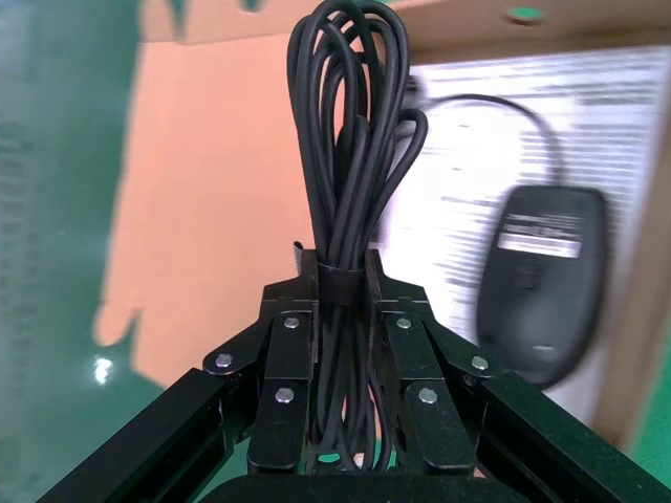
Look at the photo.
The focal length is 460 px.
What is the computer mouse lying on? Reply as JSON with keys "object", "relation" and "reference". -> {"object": "computer mouse", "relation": "on", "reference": "printed white paper"}
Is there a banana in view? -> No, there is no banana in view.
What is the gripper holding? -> A bundled black cable
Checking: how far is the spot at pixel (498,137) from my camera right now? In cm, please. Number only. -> 24.8
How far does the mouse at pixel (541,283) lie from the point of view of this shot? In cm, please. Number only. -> 23.1
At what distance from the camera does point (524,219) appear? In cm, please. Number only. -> 23.8
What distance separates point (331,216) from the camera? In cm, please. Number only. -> 15.5
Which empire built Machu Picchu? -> The Inca Empire
